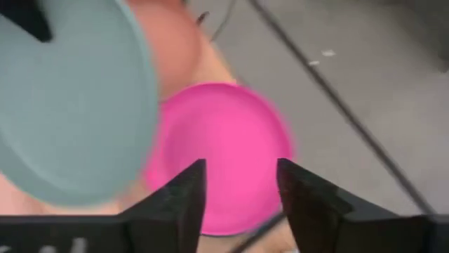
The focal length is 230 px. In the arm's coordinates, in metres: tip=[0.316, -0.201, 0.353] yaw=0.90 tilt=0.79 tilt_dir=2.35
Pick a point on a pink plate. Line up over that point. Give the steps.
Pink plate: at (224, 154)
Spot straight below the gripper: (212, 204)
Error right in the picture ≈ 0.015 m
Error up in the picture ≈ 0.067 m
Picture right, in the arm's axes = (cos(yaw), sin(yaw)) = (cos(0.90), sin(0.90)) = (0.622, 0.783)
Picture up, in the arm's axes = (-sin(yaw), cos(yaw)) = (-0.783, 0.622)
Move = error right * picture right + error up * picture up = 0.015 * (0.622, 0.783) + 0.067 * (-0.783, 0.622) = (-0.043, 0.053) m
Goal = tip + move = (0.316, -0.201) + (-0.043, 0.053) = (0.273, -0.148) m
Distance to move = sqrt((-0.043)^2 + 0.053^2) = 0.068 m
Lined up to begin with (within 0.02 m)? 0.068 >= 0.02, so no
